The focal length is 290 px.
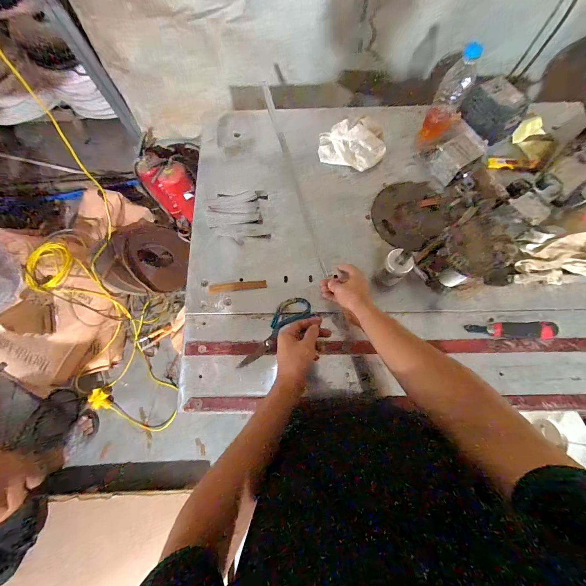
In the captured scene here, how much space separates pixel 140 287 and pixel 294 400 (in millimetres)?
1273

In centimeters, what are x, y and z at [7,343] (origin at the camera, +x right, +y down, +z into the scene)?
(-121.3, 21.3, 124.2)

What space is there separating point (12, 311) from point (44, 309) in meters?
0.11

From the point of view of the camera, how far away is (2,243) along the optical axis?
138.6 cm

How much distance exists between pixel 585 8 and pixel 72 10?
1.52 meters

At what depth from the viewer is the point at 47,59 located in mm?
1454

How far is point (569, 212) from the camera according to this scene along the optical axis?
0.77 m

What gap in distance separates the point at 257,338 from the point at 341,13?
1.09m

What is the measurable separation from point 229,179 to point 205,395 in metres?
0.55

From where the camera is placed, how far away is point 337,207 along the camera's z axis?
2.469ft

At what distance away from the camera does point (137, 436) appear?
1.41 metres

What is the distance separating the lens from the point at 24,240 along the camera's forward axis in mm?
1493

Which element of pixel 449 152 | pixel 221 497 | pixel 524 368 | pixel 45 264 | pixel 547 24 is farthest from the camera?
pixel 45 264

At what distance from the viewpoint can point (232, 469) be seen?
414mm

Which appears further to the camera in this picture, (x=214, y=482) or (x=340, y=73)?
(x=340, y=73)

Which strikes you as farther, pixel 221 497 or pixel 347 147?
pixel 347 147

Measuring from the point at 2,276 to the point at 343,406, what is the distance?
1.73 meters

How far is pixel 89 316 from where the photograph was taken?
4.556 feet

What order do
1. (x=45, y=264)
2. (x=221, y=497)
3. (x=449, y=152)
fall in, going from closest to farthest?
(x=221, y=497), (x=449, y=152), (x=45, y=264)

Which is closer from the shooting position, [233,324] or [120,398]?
[233,324]

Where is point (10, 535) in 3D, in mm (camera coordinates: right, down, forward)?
(-1022, 876, 1056)

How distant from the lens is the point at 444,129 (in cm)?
70.7

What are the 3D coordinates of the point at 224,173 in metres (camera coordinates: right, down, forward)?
(-0.183, -0.320, 0.784)
